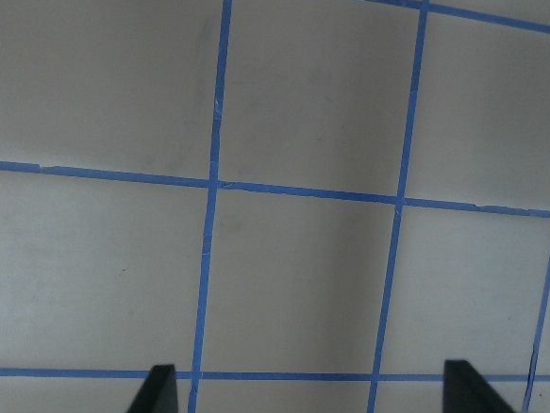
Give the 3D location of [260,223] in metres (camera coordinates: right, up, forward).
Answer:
(-0.017, -0.021, 0.528)

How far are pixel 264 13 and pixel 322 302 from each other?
0.351 meters

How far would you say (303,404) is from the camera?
0.563 m

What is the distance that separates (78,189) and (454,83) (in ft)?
1.526

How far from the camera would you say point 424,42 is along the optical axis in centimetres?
53.6

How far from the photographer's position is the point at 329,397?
0.568m

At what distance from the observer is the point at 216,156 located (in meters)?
0.511

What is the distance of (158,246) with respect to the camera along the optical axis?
1.679 ft

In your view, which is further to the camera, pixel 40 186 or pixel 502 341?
pixel 502 341

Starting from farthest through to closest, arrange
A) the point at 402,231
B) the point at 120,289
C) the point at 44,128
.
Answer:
the point at 402,231
the point at 120,289
the point at 44,128

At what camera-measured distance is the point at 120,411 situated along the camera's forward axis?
52.6 centimetres

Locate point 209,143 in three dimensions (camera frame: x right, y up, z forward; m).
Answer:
(-0.075, 0.072, 0.508)

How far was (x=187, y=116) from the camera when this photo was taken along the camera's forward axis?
0.501 m

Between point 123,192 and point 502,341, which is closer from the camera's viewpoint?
point 123,192

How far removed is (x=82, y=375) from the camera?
1.689ft

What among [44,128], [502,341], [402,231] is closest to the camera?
[44,128]

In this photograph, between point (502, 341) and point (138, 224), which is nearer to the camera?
point (138, 224)

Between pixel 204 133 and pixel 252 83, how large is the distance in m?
0.080

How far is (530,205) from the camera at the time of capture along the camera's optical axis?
22.96 inches

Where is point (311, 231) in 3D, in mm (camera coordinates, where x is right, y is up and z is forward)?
(45, -31, 540)

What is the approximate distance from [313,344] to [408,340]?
0.420ft

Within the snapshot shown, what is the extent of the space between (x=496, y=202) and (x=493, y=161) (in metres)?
0.053

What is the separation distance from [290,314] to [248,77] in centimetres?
29.0
